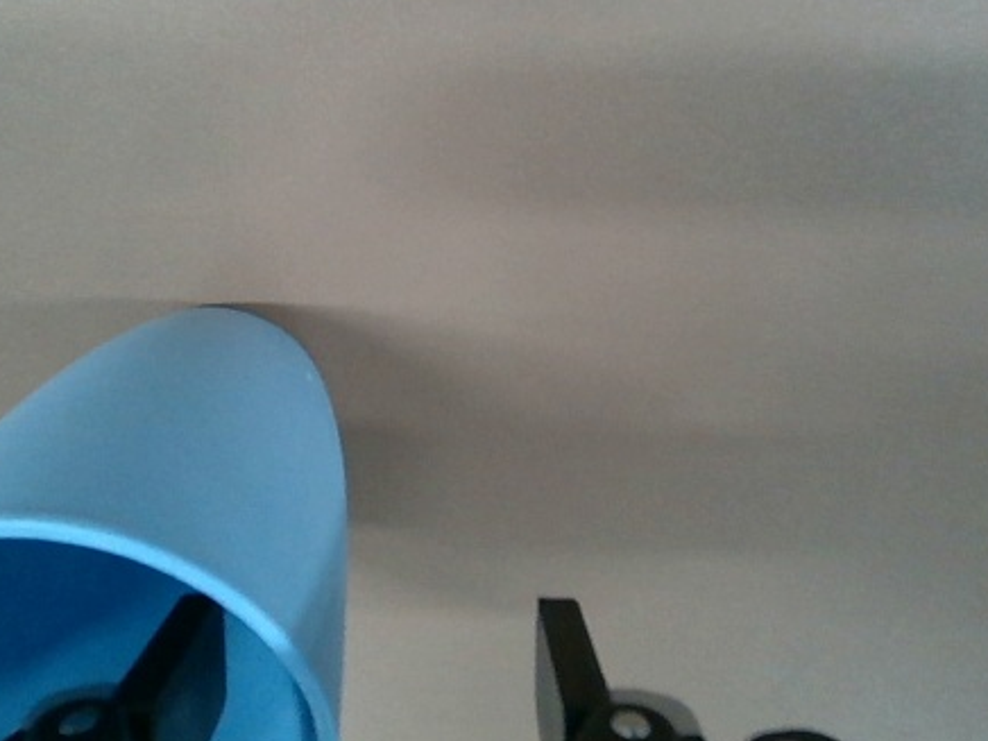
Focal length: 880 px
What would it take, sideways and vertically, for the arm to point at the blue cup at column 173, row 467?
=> 2.9 cm to the left; 4.2 cm up
